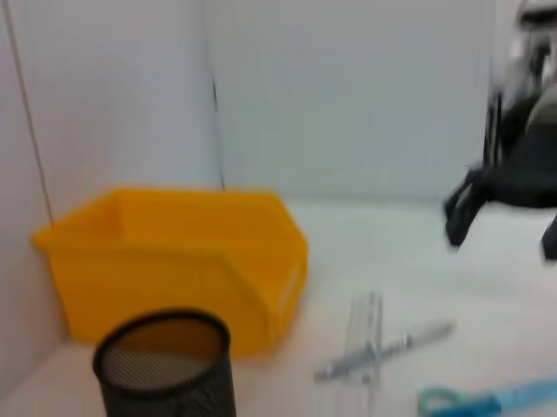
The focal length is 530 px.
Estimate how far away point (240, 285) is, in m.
0.43
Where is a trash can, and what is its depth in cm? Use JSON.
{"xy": [163, 365], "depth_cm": 36.8}
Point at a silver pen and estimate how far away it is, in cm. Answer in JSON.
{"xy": [428, 334], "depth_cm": 47.9}
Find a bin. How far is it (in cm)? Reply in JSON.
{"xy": [137, 252], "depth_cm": 44.0}
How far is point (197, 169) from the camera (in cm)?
79.2
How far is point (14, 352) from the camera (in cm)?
45.5
